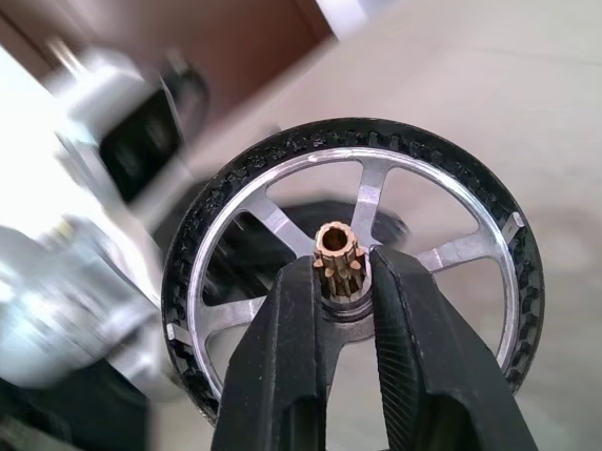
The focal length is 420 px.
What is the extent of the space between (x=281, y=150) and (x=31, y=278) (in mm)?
177

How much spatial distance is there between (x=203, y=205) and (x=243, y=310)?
3.3 centimetres

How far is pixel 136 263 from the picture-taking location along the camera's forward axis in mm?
170

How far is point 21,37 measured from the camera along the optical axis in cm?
91.5

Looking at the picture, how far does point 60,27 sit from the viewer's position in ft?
3.004

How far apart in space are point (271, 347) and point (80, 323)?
7.74 inches

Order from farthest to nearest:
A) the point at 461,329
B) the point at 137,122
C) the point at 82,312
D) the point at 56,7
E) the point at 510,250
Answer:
1. the point at 56,7
2. the point at 82,312
3. the point at 137,122
4. the point at 510,250
5. the point at 461,329

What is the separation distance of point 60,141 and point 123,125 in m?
0.020

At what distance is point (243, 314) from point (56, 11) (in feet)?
3.490

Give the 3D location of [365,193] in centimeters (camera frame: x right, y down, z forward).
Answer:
(1.7, -0.8, 11.0)

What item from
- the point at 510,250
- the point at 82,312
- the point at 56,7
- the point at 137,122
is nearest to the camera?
the point at 510,250

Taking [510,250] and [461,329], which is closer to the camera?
[461,329]

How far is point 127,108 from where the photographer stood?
144 mm

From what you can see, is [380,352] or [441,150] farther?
[441,150]

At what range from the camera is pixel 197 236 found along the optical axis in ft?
0.390

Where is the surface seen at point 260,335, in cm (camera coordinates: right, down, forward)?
(-0.7, 1.8, 6.8)

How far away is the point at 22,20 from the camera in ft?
2.977

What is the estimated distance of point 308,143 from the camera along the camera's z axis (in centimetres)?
10.9

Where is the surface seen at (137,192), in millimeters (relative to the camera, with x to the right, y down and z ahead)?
(-61, -12, 155)

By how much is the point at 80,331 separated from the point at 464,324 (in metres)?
0.218

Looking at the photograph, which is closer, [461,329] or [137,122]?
[461,329]

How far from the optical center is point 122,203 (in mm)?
153

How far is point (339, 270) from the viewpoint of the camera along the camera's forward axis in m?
0.089
